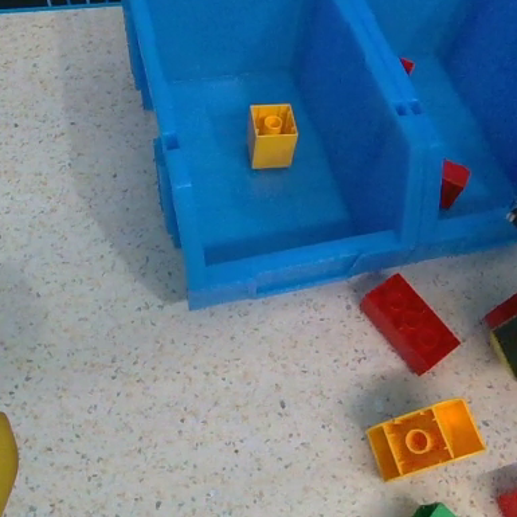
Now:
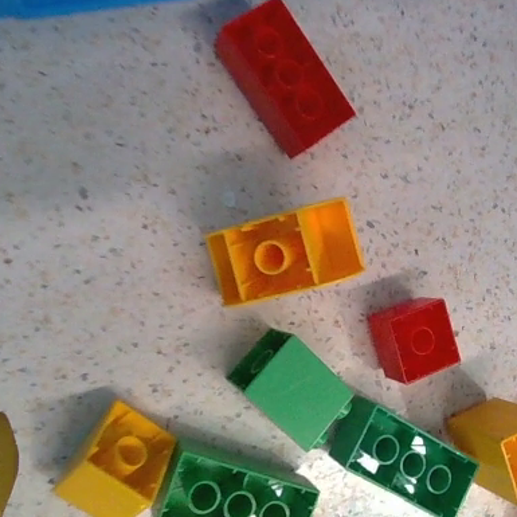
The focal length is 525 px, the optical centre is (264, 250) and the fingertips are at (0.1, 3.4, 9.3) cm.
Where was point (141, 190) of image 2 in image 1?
[319, 401]
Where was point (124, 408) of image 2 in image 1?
out of view
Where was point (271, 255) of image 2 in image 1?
[417, 439]
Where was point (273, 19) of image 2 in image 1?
[397, 287]
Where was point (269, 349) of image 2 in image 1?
out of view
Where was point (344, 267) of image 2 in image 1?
[471, 447]
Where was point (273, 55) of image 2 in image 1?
[399, 309]
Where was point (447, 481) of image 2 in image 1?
out of view
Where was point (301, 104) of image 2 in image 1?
[422, 338]
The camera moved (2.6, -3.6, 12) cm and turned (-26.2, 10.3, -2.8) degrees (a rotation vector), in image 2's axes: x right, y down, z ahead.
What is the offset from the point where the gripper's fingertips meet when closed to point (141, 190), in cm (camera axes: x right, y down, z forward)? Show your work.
In image 1: (319, 401)
Lens distortion: small
Without the rotation = (319, 401) rotated by (26.2, -10.3, 2.8) degrees = (221, 155)
Disparity in x = 221 - 141 = 80 px
Pixels from centre = 221 - 264 = -43 px
Depth = (focal length * move right - pixels from centre * move ahead) / disparity = (525 * 2.6 - (-43) * 12) / 80 = (1365 - (-516)) / 80 = 1881 / 80 = 23.5 cm
Right of the camera = (x - centre x) * depth / focal length = (141 - 264) * 23.5 / 525 = -5.5 cm
Down from the camera = (y - centre y) * depth / focal length = (190 - 250) * 23.5 / 525 = -2.7 cm
From the fingertips = (right, down, depth) - fingertips = (-5.5, -2.7, 23.5) - (0.1, 3.4, 9.3) = (-5.6, -6.1, 14.2) cm
Between the fingers? no
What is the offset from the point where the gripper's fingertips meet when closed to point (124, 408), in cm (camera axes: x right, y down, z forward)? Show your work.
In image 1: out of view, so can't triangulate
Depth by eye: about 21.6 cm
Right of the camera = (x - centre x) * depth / focal length = (124 - 264) * 21.6 / 525 = -5.8 cm
Down from the camera = (y - centre y) * depth / focal length = (408 - 250) * 21.6 / 525 = 6.5 cm
From the fingertips = (right, down, depth) - fingertips = (-5.8, 6.5, 21.6) - (0.1, 3.4, 9.3) = (-5.9, 3.1, 12.3) cm
Between the fingers? no
